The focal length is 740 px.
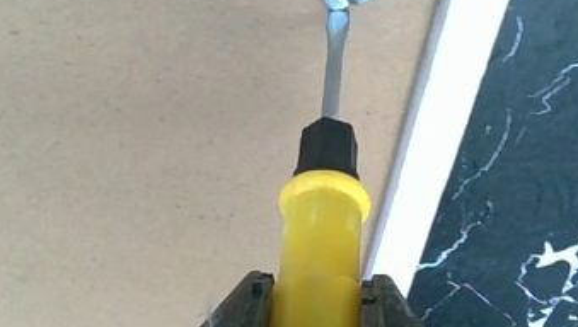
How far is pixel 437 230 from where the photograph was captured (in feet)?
0.898

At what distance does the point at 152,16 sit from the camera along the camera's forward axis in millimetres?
205

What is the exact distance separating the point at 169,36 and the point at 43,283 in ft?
0.387

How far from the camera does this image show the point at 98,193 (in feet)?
0.810

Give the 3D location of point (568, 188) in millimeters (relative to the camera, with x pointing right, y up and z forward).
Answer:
(102, -9, 260)

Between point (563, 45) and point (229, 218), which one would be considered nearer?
point (563, 45)

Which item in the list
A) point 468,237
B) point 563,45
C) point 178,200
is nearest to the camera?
point 563,45

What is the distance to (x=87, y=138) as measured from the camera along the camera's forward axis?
0.762ft

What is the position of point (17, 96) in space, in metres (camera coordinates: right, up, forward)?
(-0.078, 0.019, 0.222)

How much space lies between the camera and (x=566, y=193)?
0.860 feet

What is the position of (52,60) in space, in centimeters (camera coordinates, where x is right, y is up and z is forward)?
(-6.6, 2.9, 21.4)

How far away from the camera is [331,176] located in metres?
0.147

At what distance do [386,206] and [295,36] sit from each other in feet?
0.224

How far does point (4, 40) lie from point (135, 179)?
0.058 metres

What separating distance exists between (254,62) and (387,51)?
3.8cm

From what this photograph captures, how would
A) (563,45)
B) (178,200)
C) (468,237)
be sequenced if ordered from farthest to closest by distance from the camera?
(468,237) → (178,200) → (563,45)

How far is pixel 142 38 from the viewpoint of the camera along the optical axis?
8.23 inches

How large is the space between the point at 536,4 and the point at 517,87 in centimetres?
2.9

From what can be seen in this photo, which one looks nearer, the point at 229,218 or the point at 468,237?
the point at 229,218

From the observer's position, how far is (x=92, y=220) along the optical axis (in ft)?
0.835

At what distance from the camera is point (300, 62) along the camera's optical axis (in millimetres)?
214

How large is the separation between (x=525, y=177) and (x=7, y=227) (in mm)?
179
